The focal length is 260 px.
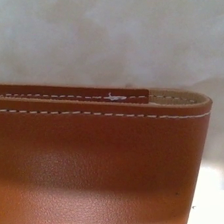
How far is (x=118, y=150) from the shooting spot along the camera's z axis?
0.076 meters

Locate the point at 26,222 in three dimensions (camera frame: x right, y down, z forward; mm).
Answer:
(-30, 38, 87)

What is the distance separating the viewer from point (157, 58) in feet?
0.286

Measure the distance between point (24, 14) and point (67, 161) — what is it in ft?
0.160

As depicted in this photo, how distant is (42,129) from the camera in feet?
0.247

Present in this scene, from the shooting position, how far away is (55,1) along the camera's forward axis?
82 millimetres

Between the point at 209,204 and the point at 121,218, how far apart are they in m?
0.045

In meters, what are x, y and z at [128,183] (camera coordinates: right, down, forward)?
(0.005, 0.022, 0.080)

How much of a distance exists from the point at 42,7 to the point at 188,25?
0.046 metres

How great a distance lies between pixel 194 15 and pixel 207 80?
2.2 centimetres

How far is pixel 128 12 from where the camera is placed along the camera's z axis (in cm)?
8.2

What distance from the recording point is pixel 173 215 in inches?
3.31

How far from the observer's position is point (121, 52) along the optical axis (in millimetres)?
87

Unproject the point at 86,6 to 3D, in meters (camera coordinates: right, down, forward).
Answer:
(-0.008, -0.033, 0.082)

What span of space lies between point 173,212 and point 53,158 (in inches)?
1.67

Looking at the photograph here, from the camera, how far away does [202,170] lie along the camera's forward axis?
102 millimetres

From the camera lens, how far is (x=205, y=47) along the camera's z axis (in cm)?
8.6
